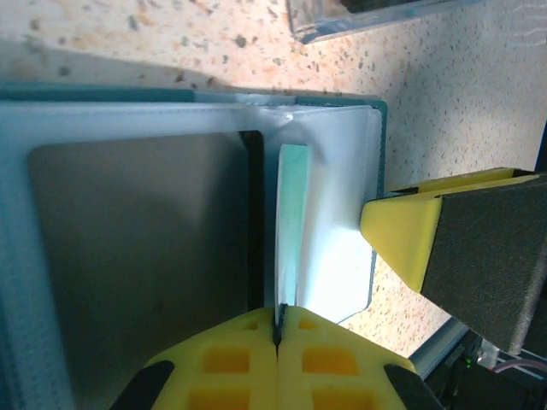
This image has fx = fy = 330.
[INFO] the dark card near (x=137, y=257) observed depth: 0.085 m
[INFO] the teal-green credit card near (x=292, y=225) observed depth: 0.100 m
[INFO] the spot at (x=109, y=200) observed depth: 0.077 m
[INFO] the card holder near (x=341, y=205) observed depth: 0.137 m
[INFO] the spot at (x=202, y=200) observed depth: 0.094 m
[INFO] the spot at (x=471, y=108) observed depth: 0.241 m
